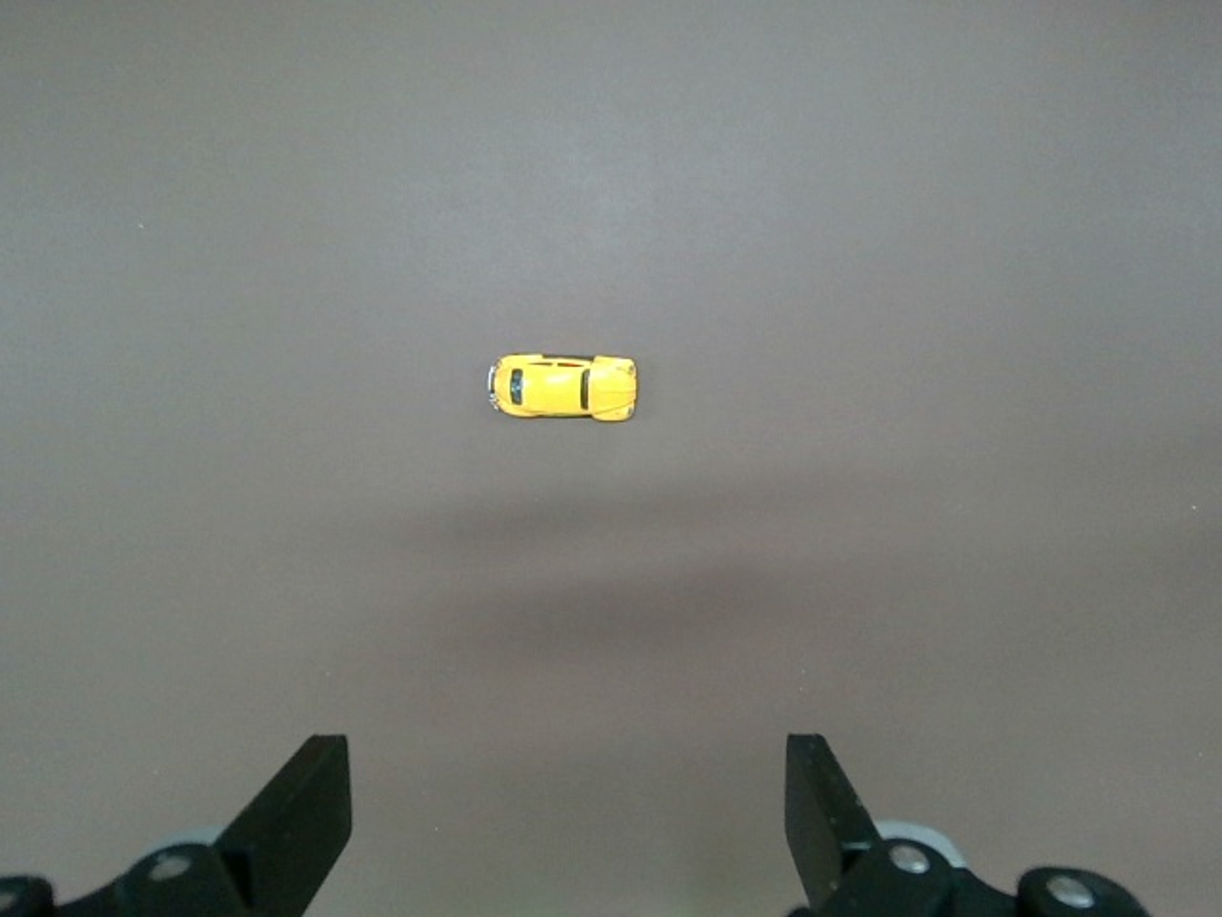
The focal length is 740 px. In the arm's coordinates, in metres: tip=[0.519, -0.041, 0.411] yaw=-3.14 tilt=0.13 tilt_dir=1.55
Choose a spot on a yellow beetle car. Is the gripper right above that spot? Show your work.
Yellow beetle car: at (527, 383)
Spot straight below the gripper: (605, 429)
Offset right in the image ≈ -0.055 m
Offset up in the image ≈ 0.041 m
Image right, in the arm's axes = (cos(yaw), sin(yaw)) = (cos(-3.14), sin(-3.14)) = (-1.000, -0.002)
Image up, in the arm's axes = (-sin(yaw), cos(yaw)) = (0.002, -1.000)
Move = offset right × image right + offset up × image up = -0.055 × (-1.000, -0.002) + 0.041 × (0.002, -1.000) = (0.055, -0.041) m
Target = tip + move = (0.519, -0.041) + (0.055, -0.041) = (0.574, -0.082) m
Distance to move = √(0.055² + (-0.041)²) = 0.069 m
Lined up (within 0.02 m)? 0.069 ≥ 0.02, so no
